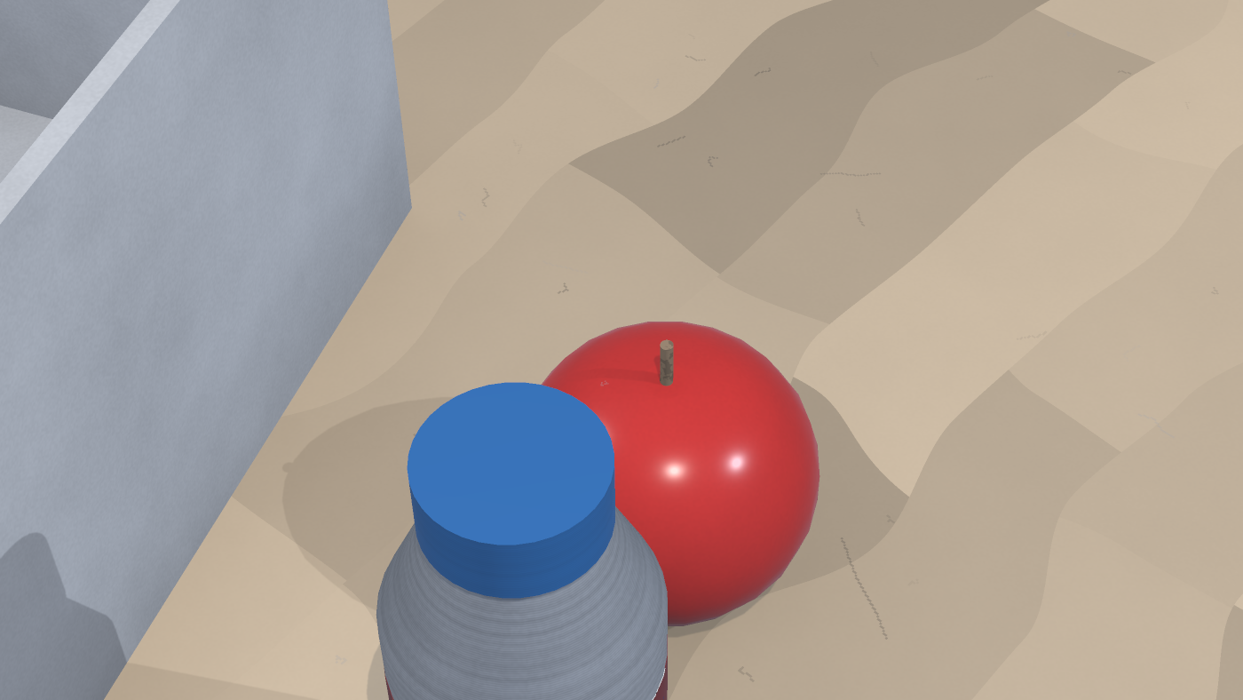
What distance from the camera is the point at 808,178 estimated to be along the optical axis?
1.681 ft

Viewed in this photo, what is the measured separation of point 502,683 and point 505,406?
0.04 meters

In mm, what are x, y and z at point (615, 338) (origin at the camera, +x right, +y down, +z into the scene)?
(-1, -2, 409)

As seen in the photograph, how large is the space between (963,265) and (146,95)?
206 mm

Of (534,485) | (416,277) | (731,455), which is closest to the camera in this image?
(534,485)

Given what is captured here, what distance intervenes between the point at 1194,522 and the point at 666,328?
0.403ft

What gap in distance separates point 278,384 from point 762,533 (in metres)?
0.12

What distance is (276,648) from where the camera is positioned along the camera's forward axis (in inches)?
16.71

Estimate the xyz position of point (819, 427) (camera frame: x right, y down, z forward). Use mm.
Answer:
(43, 17, 461)

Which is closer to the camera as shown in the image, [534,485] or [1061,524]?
[534,485]

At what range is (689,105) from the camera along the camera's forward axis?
1.740 feet

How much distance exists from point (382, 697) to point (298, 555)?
0.131 feet

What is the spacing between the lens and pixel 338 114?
0.45m

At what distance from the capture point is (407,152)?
0.52m

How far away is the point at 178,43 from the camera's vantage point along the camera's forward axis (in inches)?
14.78

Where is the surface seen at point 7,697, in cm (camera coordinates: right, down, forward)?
(-11.0, 6.2, 37.9)

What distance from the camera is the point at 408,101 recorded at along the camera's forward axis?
53.2 centimetres

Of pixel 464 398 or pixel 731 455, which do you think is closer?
pixel 464 398

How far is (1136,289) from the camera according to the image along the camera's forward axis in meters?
0.49

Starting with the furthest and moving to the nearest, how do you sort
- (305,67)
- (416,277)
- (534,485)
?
(416,277) > (305,67) > (534,485)

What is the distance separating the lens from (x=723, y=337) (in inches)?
16.17

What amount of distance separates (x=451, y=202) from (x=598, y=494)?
0.715 feet

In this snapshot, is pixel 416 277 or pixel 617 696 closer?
pixel 617 696
